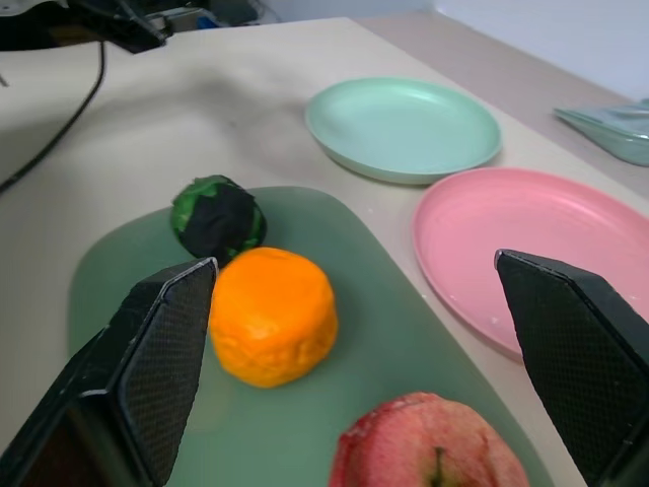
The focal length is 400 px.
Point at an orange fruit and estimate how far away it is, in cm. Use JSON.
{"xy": [274, 322], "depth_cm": 19.3}
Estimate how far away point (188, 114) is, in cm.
44.2
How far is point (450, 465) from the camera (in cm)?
14.0
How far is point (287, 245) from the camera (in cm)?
30.0
